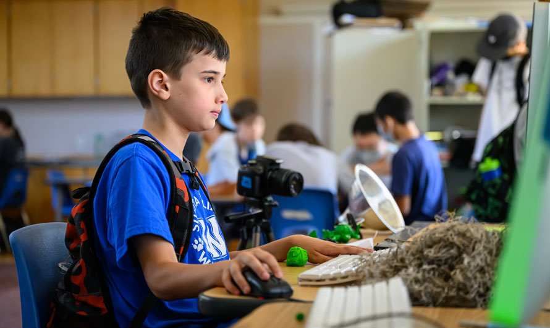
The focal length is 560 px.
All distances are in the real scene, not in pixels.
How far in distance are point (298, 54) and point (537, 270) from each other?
582 cm

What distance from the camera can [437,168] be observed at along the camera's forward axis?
2973mm

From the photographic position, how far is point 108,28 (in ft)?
20.1

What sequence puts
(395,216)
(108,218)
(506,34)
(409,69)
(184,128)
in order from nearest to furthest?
(108,218), (184,128), (395,216), (506,34), (409,69)

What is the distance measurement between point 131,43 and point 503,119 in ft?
9.13

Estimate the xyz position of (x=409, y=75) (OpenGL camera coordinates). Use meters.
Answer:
(1.30, 0.85, -5.42)

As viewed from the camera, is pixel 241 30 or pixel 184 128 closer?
pixel 184 128

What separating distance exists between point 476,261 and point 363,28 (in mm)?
4545

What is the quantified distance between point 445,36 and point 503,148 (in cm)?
351

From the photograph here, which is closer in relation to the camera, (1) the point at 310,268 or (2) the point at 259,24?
(1) the point at 310,268

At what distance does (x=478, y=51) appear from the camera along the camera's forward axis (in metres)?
3.11

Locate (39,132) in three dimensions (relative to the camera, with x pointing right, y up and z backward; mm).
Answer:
(-2752, 372, -6566)

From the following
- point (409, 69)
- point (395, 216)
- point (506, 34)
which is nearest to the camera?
point (395, 216)

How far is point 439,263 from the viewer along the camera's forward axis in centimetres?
79

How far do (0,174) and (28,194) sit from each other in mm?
843

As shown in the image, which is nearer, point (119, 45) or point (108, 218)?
point (108, 218)

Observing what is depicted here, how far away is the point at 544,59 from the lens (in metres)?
1.21

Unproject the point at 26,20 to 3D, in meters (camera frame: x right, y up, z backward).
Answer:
(-2.76, 1.60, -6.25)

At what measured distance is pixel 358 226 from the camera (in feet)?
4.97

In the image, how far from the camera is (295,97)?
245 inches

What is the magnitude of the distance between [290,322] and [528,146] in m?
0.35

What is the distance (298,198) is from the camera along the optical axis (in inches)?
103

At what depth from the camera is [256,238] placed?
1.73m
